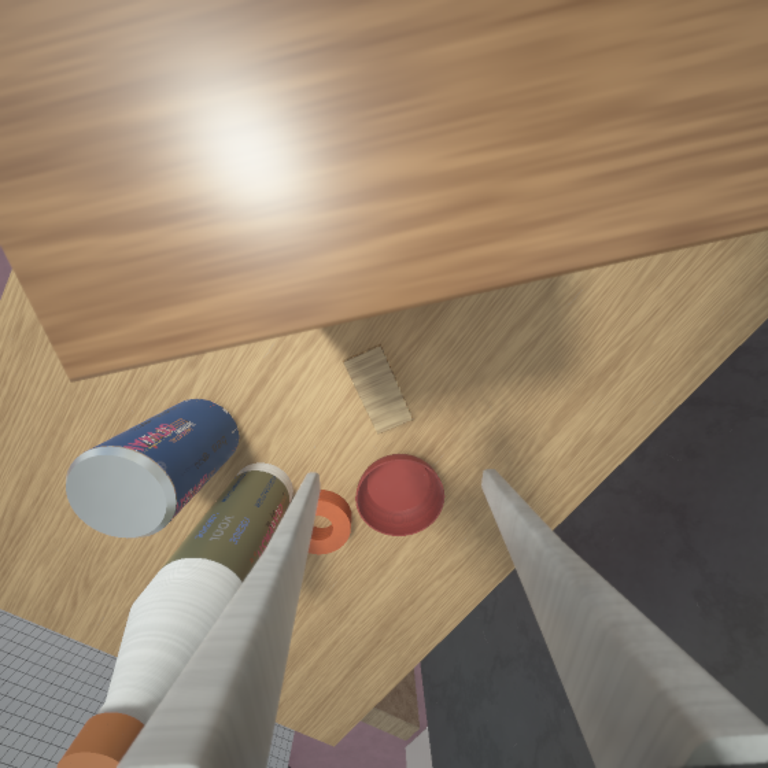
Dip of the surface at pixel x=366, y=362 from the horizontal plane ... 1 degree
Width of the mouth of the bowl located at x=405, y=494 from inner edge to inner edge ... 86mm
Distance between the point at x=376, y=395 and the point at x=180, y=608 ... 202mm
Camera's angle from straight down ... 16 degrees
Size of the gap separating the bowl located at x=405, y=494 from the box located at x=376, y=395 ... 23mm
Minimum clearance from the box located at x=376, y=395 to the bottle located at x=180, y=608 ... 111mm
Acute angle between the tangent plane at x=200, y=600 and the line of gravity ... 24 degrees
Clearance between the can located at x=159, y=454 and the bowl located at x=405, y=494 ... 129mm
